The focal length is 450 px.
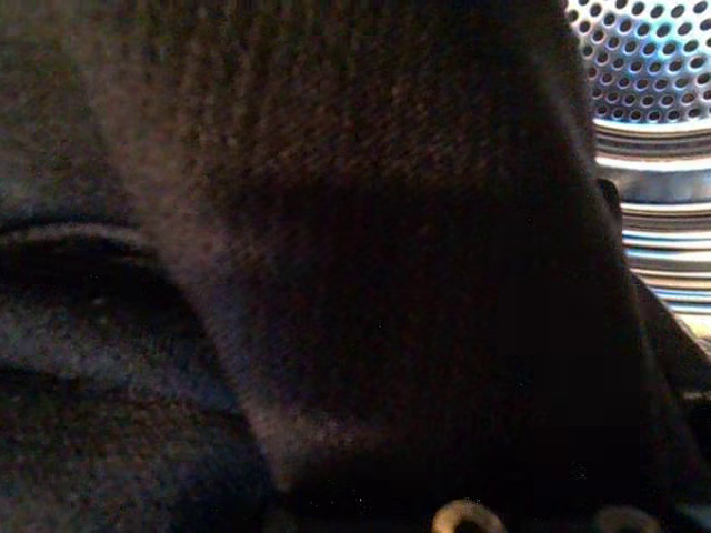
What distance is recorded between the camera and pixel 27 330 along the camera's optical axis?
61 mm

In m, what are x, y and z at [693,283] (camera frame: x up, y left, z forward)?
(-0.018, -0.266, 0.351)

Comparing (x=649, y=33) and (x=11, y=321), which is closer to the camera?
(x=11, y=321)

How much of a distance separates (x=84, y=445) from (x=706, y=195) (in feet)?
1.451

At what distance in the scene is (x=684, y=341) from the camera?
0.259 ft

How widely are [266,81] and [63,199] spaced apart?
3.5 cm

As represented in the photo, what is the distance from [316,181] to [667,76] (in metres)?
0.408

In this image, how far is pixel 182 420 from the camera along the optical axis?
0.064 meters

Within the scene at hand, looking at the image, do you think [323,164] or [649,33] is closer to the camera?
[323,164]

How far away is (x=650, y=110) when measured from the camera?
14.52 inches

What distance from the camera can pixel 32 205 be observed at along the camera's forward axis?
6.6cm

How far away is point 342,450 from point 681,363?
0.061m

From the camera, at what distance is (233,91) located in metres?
0.064

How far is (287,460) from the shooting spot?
64mm

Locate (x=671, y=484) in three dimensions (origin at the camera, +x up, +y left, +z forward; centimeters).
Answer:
(-3.7, -5.2, 7.4)

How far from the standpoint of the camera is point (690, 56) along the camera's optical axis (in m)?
0.344

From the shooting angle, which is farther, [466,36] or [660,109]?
[660,109]

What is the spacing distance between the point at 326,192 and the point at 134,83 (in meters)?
0.031

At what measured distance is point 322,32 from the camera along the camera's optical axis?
6.3 cm

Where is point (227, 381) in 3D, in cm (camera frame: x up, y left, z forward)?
(-1.8, 1.9, 6.5)
